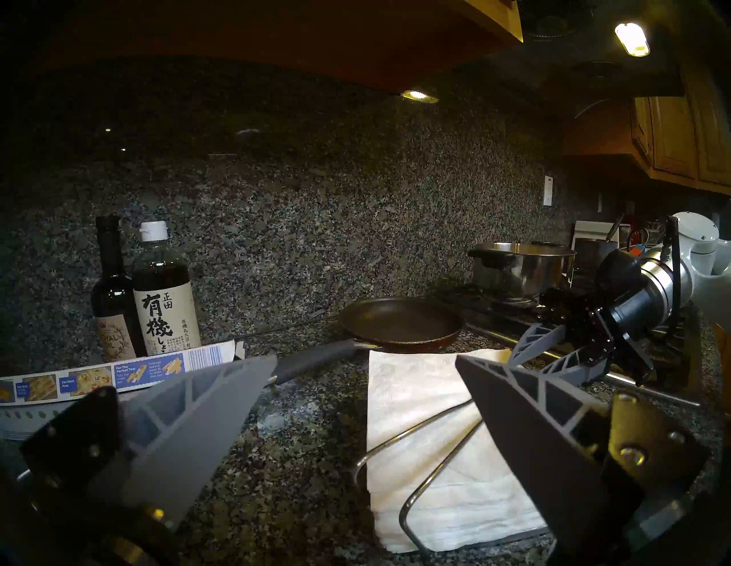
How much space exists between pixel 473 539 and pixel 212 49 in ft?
1.983

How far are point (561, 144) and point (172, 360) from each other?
55.32 inches

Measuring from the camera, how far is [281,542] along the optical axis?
0.509ft

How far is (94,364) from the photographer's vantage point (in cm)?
34.0

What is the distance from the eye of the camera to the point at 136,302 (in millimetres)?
293

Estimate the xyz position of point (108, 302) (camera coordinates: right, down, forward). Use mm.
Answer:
(-312, 22, 290)

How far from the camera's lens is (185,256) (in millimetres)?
397

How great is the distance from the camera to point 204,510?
171 mm

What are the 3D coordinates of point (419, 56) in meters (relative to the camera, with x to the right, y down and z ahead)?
(0.090, -0.376, 0.408)

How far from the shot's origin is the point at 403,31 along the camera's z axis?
0.340m

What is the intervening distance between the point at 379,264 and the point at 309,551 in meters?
0.509

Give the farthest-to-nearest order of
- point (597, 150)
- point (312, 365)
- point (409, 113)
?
point (597, 150), point (409, 113), point (312, 365)

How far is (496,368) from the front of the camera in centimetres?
9.2

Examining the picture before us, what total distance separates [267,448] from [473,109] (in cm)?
84.4

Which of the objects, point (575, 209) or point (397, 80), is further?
point (575, 209)

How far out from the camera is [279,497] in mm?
191

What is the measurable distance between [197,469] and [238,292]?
16.69 inches

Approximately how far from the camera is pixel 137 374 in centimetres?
23.5

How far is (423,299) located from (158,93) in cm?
55.9

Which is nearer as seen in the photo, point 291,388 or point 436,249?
point 291,388

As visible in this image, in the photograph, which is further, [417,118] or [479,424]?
[417,118]

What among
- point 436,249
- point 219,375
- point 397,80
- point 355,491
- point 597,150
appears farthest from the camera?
point 597,150

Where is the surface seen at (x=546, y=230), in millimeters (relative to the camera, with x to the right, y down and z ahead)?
(724, -212, 1043)
